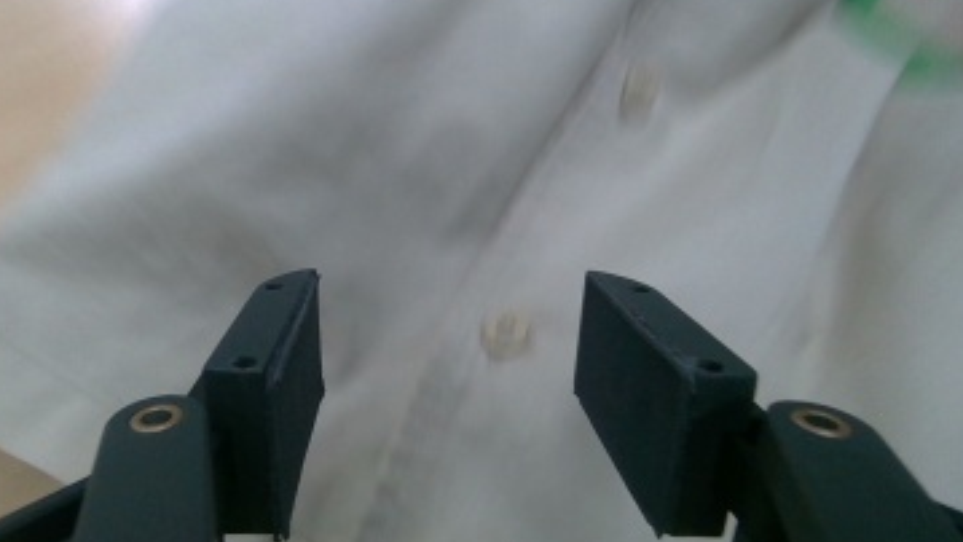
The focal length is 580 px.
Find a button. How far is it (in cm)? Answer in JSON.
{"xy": [508, 331], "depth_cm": 14.3}
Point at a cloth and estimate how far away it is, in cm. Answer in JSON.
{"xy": [460, 130], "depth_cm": 17.2}
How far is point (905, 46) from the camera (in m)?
0.186
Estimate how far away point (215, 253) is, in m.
0.159
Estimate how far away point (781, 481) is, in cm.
6.1
